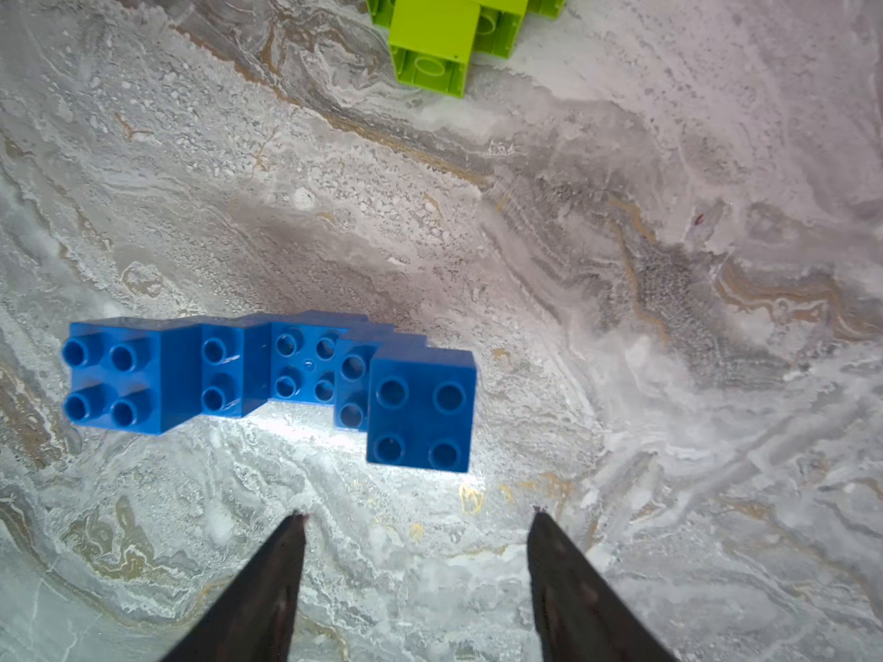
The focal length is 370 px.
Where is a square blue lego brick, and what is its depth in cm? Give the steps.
Location: (423, 380)
Edges: (369, 402), (473, 412)
Size in pixels = √((473 - 369)² + (412 - 402)²) = 104 px
Physical size ≈ 3.0 cm
Distance = focal length · physical size / size in pixels = 370 · 3.0 / 104 = 10.7 cm
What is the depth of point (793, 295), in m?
0.174
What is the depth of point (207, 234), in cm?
18.7
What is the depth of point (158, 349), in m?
0.113
